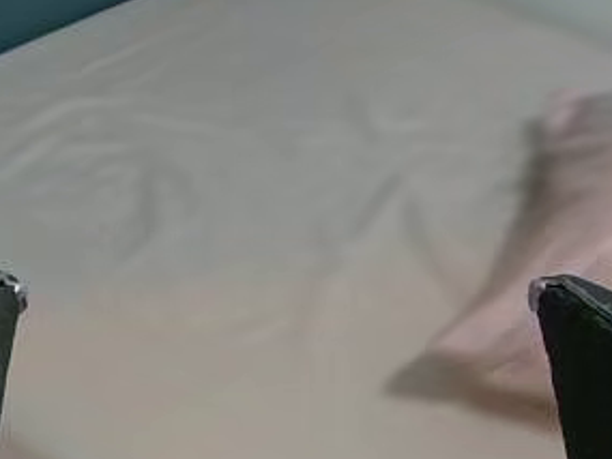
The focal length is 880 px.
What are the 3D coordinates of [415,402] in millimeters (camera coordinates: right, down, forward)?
(68, 110, 575)

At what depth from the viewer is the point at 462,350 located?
0.531 meters

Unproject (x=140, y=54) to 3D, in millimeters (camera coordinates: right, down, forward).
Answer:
(-178, -187, 914)

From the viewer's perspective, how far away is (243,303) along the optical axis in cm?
63.5

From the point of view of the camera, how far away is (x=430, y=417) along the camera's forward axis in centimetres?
56.5

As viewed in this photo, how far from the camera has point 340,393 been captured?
573mm

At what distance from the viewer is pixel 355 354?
0.603m

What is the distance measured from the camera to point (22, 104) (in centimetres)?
82.0

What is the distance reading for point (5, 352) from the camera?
4.14 inches

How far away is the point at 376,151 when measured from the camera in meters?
0.825

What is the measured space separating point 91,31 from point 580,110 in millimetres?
516

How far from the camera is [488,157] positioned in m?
0.835

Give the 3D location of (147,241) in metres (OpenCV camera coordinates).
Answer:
(-0.128, 0.009, 0.687)

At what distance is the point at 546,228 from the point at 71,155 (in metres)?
0.414
